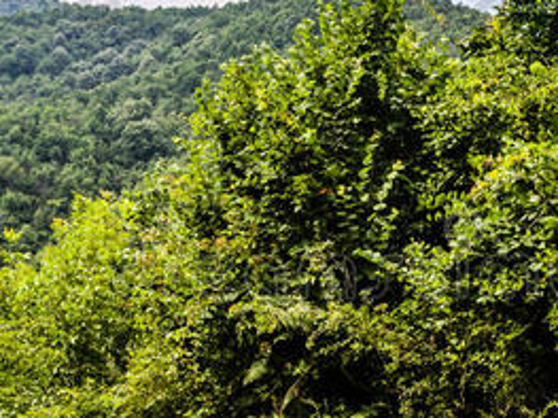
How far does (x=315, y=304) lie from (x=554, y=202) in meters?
4.59

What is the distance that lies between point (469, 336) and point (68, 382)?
10116mm

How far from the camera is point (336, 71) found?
12.1 meters

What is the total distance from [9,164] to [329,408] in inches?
2600

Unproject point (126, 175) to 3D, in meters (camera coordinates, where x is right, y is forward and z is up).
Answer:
(-14.11, 70.16, 3.08)

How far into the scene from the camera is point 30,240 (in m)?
60.0

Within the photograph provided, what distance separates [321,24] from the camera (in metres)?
13.1

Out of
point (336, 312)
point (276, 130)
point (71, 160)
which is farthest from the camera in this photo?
point (71, 160)

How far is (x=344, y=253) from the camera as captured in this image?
36.7 feet

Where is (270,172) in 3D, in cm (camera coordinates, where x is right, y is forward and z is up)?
(-11, 1180, 57)

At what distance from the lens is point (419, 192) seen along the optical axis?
36.2ft

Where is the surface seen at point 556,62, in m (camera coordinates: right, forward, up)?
(5.82, 14.73, 3.07)

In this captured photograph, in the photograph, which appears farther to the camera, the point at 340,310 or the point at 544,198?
the point at 340,310

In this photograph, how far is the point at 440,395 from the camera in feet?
31.1

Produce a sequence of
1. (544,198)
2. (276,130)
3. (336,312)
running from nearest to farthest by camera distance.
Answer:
(544,198)
(336,312)
(276,130)

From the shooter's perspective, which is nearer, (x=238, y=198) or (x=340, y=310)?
(x=340, y=310)

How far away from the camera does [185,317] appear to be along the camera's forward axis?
12166 millimetres

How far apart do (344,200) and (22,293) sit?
898cm

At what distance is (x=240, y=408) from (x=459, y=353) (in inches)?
175

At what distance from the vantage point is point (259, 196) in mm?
12418

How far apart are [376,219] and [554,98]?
3531 millimetres

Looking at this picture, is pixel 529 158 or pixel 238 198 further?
pixel 238 198

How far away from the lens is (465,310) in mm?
8357
